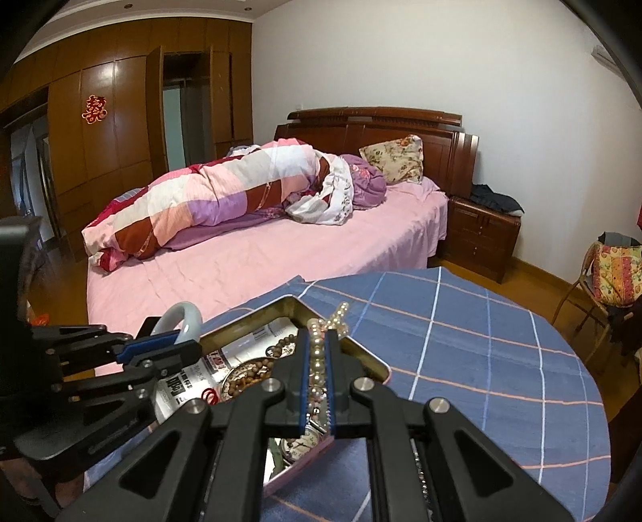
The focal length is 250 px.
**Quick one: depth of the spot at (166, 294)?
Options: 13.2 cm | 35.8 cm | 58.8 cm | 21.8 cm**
58.8 cm

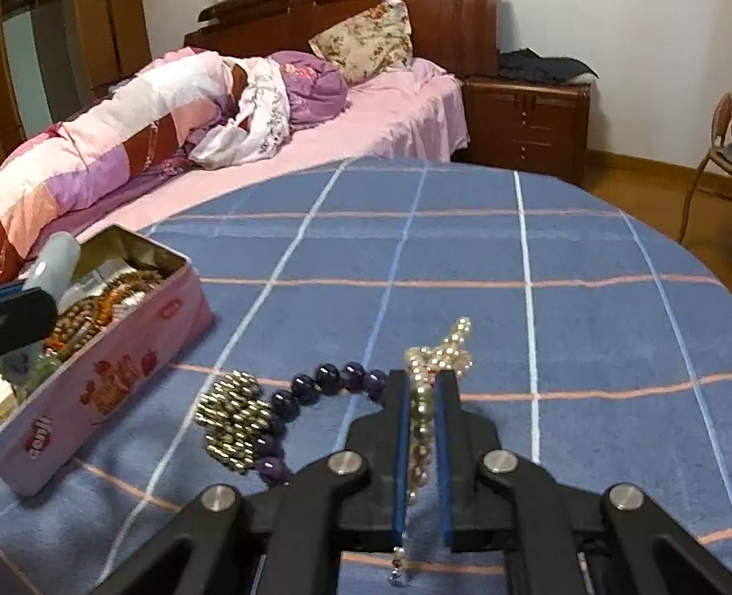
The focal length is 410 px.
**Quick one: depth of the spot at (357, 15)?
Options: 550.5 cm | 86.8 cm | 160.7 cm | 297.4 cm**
160.7 cm

